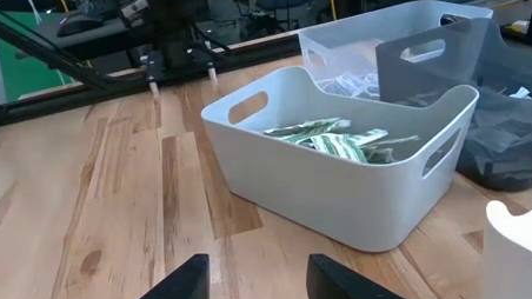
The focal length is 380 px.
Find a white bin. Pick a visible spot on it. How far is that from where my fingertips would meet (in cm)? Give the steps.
Where the fingertips would meet: pixel (263, 268), depth ≈ 10.9 cm
White bin: pixel (363, 203), depth ≈ 25.7 cm
Forward = object depth − fingertip depth = 25.7 − 10.9 = 14.8 cm
Right of the fingertips ≈ 8.1 cm
Down from the fingertips ≈ -1.9 cm
Straight-line distance = √(forward² + right² + down²) = √(14.8² + 8.1² + (-1.9)²) = 17.0 cm
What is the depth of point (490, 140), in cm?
32.3
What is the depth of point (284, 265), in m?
0.292
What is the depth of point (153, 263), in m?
0.322
